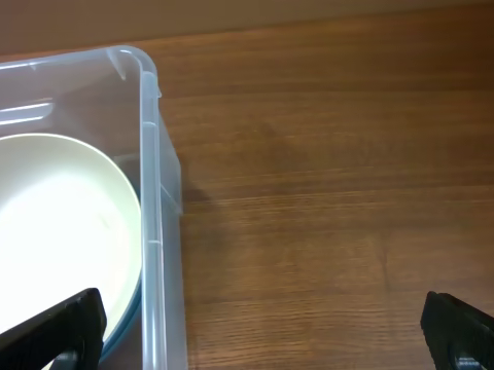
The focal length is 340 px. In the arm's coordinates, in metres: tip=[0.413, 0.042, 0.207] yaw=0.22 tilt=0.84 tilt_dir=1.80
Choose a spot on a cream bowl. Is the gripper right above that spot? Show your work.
Cream bowl: at (38, 236)
Where the gripper would land: (274, 322)
Offset right in the picture ~ -0.207 m
Offset up in the picture ~ 0.066 m
Picture right, in the arm's axes = (cos(yaw), sin(yaw)) = (cos(0.22), sin(0.22)) = (0.976, 0.218)
Picture up, in the arm's axes = (-sin(yaw), cos(yaw)) = (-0.218, 0.976)
Move = offset right * picture right + offset up * picture up = -0.207 * (0.976, 0.218) + 0.066 * (-0.218, 0.976) = (-0.216, 0.019) m
New position = tip + move = (0.413, 0.042) + (-0.216, 0.019) = (0.197, 0.061) m
Distance to move = sqrt((-0.216)**2 + 0.019**2) = 0.217 m
Lined up (within 0.02 m)? 0.217 >= 0.02, so no
